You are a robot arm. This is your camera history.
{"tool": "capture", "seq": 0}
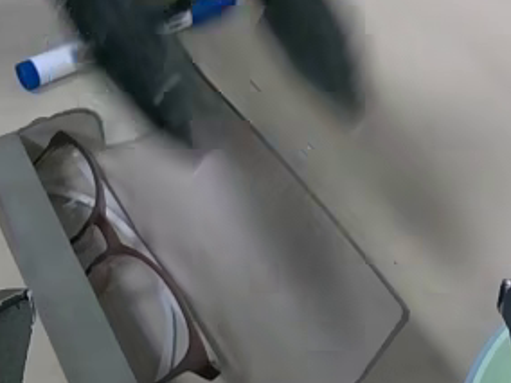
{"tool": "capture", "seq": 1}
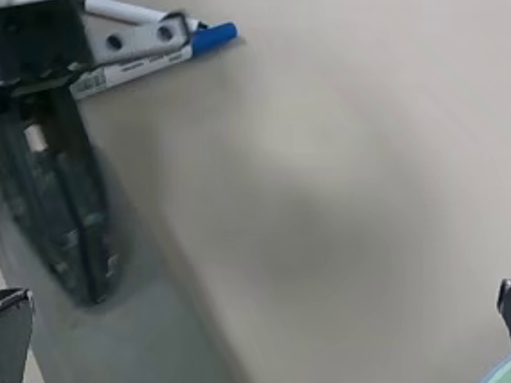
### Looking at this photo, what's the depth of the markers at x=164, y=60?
37.9 cm

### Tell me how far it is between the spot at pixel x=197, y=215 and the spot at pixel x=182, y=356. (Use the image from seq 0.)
7.4 cm

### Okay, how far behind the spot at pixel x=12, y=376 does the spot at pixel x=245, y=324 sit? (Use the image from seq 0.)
17.6 cm

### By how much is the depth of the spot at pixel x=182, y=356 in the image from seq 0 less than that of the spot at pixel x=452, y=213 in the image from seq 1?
9.1 cm

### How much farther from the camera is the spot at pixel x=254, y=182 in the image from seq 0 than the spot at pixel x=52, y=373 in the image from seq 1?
7.9 cm

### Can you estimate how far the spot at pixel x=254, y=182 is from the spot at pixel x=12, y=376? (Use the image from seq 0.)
23.0 cm

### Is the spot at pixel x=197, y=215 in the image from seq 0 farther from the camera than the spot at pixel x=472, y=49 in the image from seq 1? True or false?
false

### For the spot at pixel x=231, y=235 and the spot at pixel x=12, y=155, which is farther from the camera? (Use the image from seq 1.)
the spot at pixel x=231, y=235

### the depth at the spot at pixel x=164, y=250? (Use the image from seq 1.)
30.3 cm

